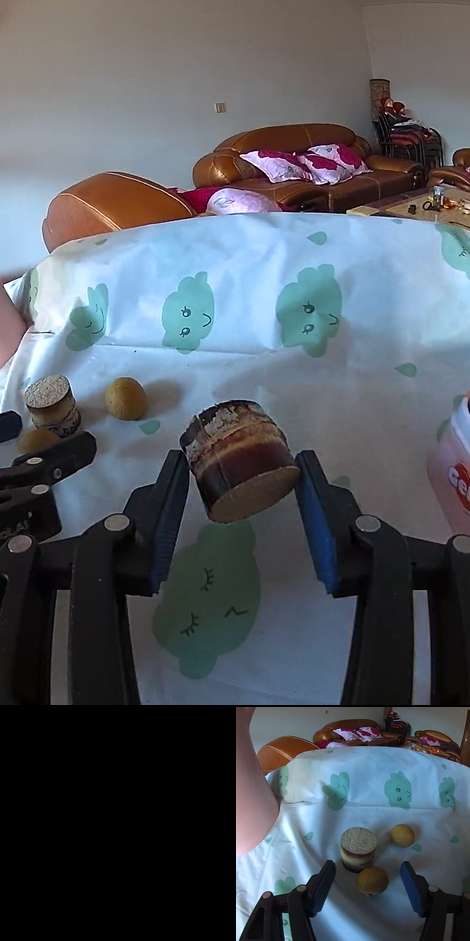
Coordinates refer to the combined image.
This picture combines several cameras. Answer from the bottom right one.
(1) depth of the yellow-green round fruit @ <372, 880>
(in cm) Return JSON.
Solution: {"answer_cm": 9.0}
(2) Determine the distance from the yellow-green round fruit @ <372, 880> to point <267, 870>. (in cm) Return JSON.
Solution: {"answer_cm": 12.0}
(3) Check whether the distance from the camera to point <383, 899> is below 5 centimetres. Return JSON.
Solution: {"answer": false}
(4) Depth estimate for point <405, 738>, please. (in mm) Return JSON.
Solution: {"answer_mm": 2897}
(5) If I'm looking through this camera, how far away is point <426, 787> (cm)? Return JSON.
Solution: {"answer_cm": 17.5}
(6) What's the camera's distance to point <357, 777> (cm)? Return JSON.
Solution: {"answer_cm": 18.5}
